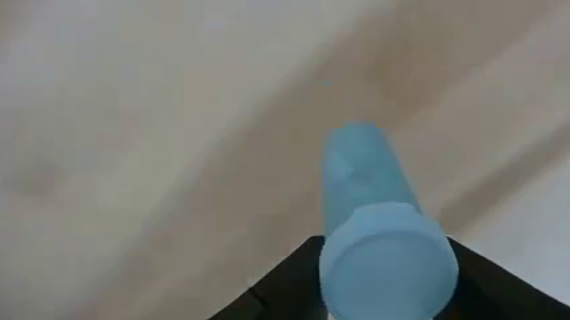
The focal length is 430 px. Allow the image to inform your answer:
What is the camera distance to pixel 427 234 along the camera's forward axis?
3.01 inches

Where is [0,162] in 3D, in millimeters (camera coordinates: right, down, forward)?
(-124, 1, 205)

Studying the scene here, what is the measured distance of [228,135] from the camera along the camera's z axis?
189 millimetres

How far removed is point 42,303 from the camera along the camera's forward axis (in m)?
0.227

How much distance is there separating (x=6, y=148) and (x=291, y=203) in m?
0.126

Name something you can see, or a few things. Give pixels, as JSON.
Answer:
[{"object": "small pale blue medicine bottle", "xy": [366, 204]}]

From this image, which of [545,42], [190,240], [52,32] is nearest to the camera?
[545,42]

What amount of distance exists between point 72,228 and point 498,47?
204 mm

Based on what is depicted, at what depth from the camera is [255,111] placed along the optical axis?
185mm

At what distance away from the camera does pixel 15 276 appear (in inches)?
8.79

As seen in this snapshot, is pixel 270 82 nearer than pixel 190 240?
Yes

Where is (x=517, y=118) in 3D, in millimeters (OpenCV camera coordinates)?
(98, -18, 173)

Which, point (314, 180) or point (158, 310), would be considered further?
point (158, 310)

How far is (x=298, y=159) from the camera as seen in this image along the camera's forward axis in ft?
0.619

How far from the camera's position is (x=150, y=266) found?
0.213m

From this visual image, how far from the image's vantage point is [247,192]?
0.643ft

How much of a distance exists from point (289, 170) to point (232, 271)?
0.059 meters
